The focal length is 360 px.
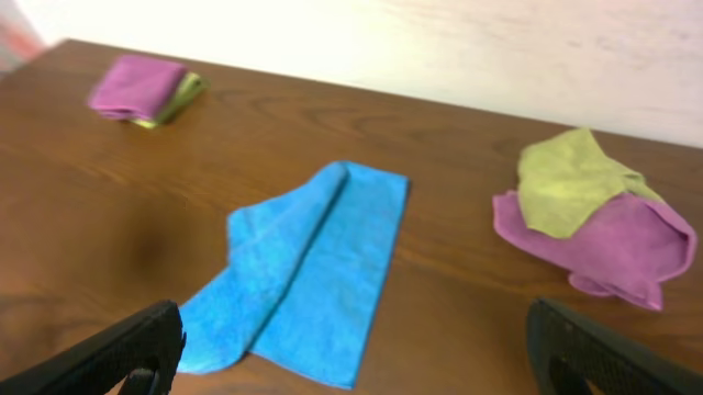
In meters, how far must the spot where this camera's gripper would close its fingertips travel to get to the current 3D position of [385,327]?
0.335

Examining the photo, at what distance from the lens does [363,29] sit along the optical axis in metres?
0.632

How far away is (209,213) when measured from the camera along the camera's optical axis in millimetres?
521

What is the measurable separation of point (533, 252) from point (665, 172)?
28.3 centimetres

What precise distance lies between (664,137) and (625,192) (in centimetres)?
21.7

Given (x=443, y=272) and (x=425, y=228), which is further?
(x=425, y=228)

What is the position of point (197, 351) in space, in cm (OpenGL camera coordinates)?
(-16.8, -17.4, -39.4)

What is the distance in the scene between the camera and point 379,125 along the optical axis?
2.063ft

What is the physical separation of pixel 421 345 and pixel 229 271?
252 millimetres

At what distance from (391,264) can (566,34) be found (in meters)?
0.428

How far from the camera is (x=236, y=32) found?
29.23 inches

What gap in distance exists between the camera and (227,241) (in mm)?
489

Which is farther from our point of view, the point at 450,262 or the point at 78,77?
the point at 78,77

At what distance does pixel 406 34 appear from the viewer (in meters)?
0.611

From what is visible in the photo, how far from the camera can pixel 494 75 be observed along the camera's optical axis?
0.606 m

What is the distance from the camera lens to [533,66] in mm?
571

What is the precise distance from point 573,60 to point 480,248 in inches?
13.28

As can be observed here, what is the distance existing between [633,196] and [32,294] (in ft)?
2.536

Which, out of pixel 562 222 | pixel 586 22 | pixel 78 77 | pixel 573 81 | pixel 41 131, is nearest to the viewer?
pixel 562 222

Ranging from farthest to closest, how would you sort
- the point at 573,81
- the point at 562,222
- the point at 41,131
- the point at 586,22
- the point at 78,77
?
the point at 78,77
the point at 41,131
the point at 573,81
the point at 586,22
the point at 562,222

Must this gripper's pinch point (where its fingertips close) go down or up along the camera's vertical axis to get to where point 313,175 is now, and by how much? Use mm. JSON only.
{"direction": "up", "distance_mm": 67}

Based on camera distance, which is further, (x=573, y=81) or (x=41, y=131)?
(x=41, y=131)

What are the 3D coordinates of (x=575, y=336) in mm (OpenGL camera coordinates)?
(47, -29, -73)

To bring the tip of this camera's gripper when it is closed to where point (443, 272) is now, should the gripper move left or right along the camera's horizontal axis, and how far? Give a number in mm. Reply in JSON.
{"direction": "right", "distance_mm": 119}

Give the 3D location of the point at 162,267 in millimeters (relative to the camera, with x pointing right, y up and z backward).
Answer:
(-246, -95, -468)

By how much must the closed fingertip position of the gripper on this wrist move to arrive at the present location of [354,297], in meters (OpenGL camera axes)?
(0.007, -0.088, -0.333)

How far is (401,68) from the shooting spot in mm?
660
